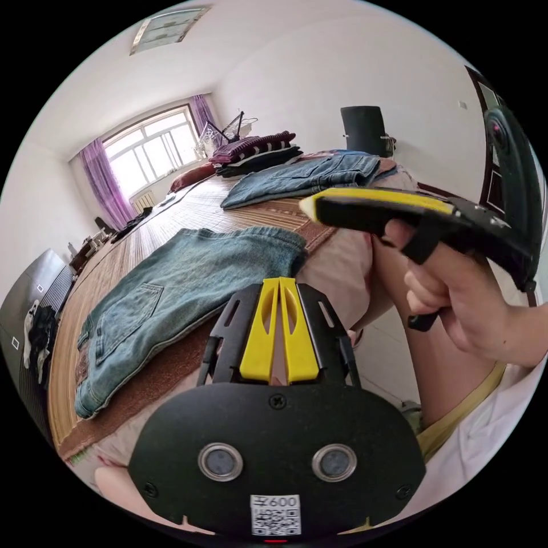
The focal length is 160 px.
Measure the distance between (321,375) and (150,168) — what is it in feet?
16.521

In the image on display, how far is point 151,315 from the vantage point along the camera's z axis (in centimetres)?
23.1

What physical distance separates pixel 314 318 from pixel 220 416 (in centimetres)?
6.6

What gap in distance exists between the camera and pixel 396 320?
30.43 inches

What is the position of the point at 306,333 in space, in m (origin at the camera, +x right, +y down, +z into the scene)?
(0.015, 0.028, 0.079)

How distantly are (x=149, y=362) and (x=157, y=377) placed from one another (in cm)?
3.4

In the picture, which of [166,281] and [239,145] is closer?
[166,281]

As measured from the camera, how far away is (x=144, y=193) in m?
2.899

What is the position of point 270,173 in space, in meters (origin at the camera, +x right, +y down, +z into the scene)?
(-0.025, -0.418, 0.563)

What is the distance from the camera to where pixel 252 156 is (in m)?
0.698

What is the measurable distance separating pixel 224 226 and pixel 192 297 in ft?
0.863

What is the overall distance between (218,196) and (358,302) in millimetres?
719

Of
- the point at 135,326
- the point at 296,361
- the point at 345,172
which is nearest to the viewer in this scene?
the point at 296,361

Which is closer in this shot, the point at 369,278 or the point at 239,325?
the point at 239,325

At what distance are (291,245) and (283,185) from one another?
0.815ft

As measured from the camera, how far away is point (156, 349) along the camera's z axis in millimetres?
184

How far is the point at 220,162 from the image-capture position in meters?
0.760

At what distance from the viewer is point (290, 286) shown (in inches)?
4.59

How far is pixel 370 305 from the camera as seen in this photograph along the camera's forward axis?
1.173ft

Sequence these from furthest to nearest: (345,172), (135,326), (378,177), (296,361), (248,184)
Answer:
1. (248,184)
2. (378,177)
3. (345,172)
4. (135,326)
5. (296,361)

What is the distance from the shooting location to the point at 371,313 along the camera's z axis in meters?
0.375

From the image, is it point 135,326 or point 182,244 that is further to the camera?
point 182,244

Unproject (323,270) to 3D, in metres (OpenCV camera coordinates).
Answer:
(0.076, -0.015, 0.260)
